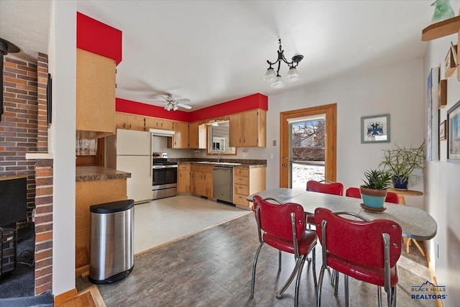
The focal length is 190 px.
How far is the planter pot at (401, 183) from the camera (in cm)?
259.2
